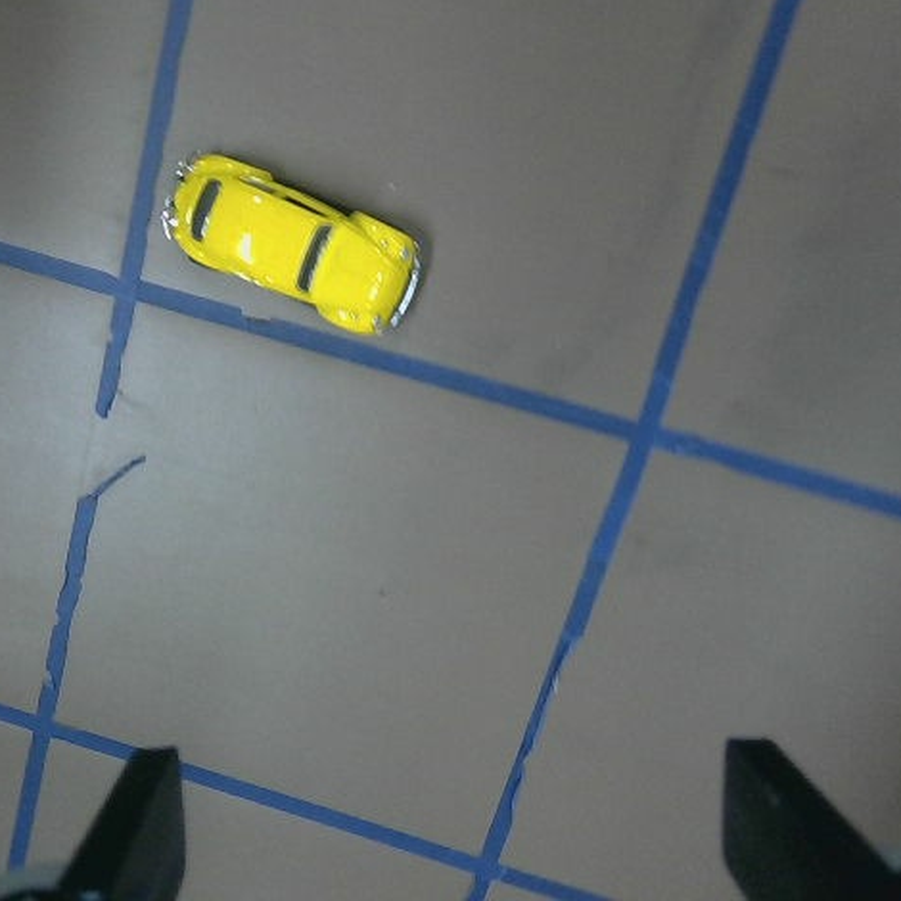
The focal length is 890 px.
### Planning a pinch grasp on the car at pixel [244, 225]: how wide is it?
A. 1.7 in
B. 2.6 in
A. 1.7 in

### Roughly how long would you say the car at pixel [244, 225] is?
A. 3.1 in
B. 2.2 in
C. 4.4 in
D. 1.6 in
C. 4.4 in

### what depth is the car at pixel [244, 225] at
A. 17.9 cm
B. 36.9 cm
B. 36.9 cm

